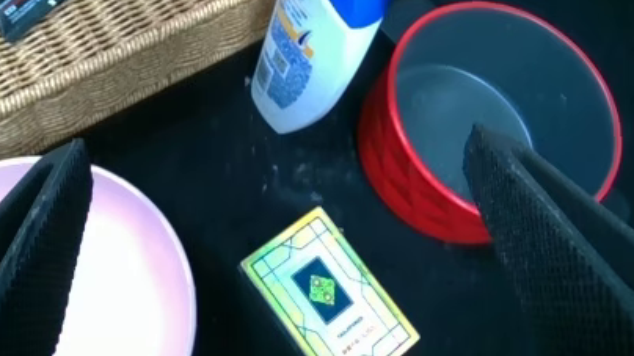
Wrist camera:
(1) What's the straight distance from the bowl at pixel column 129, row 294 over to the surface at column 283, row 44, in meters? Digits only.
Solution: 0.163
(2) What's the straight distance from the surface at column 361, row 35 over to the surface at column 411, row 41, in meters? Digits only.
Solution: 0.103
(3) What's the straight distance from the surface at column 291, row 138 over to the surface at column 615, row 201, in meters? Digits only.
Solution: 0.236
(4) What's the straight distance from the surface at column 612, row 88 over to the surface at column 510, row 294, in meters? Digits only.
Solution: 0.197
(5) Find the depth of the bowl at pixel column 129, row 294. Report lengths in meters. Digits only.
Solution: 0.276
